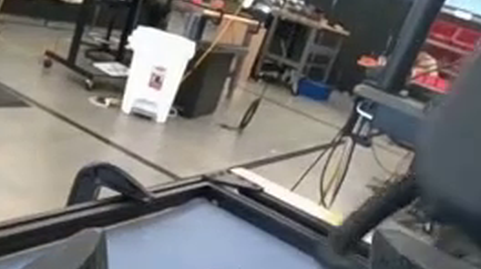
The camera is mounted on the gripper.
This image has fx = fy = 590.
Estimate the actual length of the white bin. Report lengths in feet. Leave out the unit.
Answer: 2.0
How about the white bin, does it exceed 3 ft across? Reply YES or NO.
Answer: NO
